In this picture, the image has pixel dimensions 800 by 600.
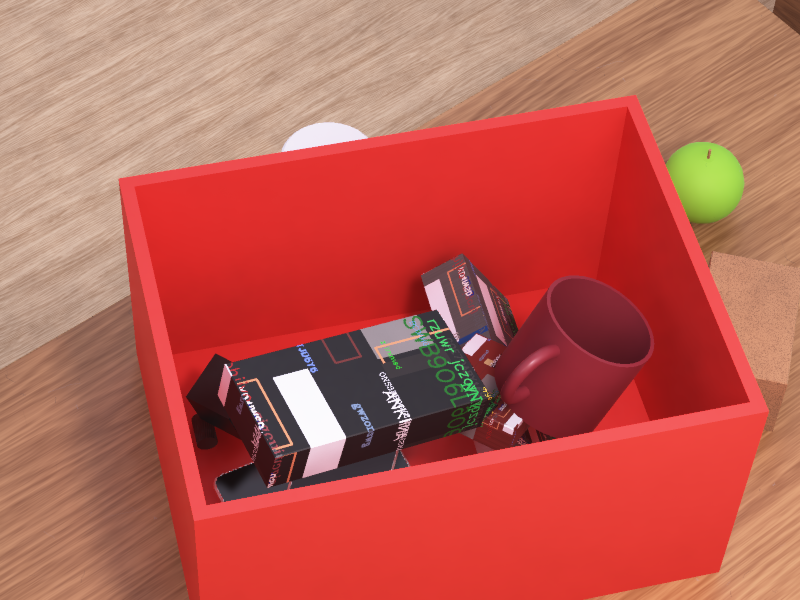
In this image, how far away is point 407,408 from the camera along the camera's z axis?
1502 millimetres

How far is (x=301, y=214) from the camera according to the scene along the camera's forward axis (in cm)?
164.5

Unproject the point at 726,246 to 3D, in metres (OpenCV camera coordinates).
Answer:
(0.280, -0.046, 1.842)

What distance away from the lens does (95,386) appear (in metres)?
1.730

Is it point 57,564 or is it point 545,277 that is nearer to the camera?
point 57,564

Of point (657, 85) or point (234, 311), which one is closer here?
point (234, 311)

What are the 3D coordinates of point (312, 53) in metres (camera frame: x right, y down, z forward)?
(-0.122, -0.345, 2.998)

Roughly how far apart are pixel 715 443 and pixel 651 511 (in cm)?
8.5

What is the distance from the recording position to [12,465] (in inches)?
66.21

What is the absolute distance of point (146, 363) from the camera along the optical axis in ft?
5.363

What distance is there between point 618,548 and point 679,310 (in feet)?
0.599

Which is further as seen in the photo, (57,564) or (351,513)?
(57,564)

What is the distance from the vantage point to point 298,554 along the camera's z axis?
4.822 ft

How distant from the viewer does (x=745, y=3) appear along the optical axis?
2.020 metres

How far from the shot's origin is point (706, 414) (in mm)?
1469

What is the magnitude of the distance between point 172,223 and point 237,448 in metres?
0.197

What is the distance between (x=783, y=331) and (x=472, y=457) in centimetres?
37.6
